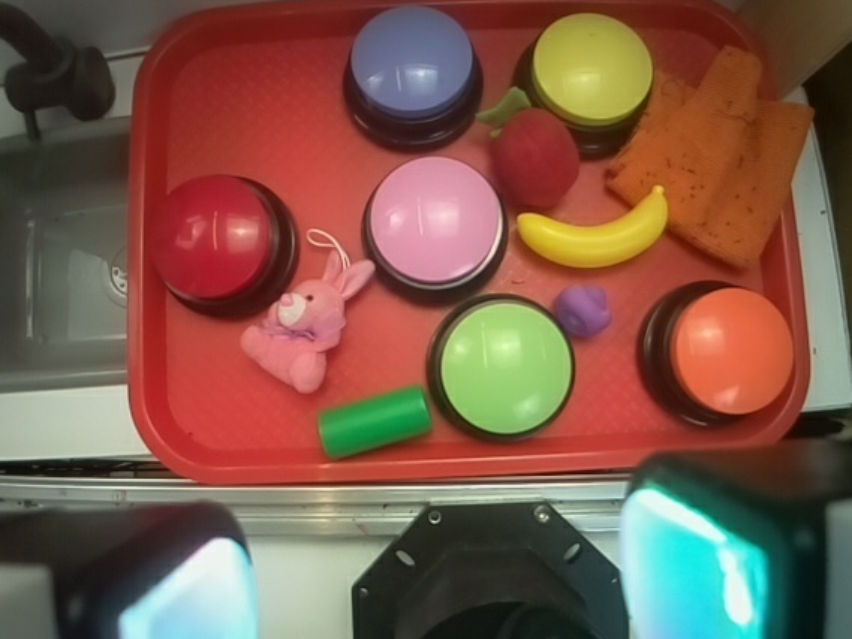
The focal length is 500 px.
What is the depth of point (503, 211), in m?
0.285
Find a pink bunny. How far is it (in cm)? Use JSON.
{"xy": [298, 326], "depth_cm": 27.1}
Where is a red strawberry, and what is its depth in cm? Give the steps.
Position in the image: (532, 157)
Opposite edges: (506, 199), (562, 123)
Size in the image = √((562 - 506)² + (199 - 123)²) = 94 px
True size ≈ 5.1 cm
Depth = focal length · true size / size in the image = 500 · 5.1 / 94 = 27.1 cm
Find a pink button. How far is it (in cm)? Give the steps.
Position in the image: (433, 223)
Opposite edges: (364, 224), (505, 224)
Size in the image = 505 - 364 = 141 px
True size ≈ 7.9 cm
Depth = focal length · true size / size in the image = 500 · 7.9 / 141 = 28.0 cm
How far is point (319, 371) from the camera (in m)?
0.270
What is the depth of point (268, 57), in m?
0.314
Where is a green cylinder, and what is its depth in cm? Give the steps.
Position in the image: (376, 422)
Opposite edges: (321, 438), (429, 407)
Size in the image = √((429 - 321)² + (438 - 407)²) = 112 px
True size ≈ 6.2 cm
Depth = focal length · true size / size in the image = 500 · 6.2 / 112 = 27.7 cm
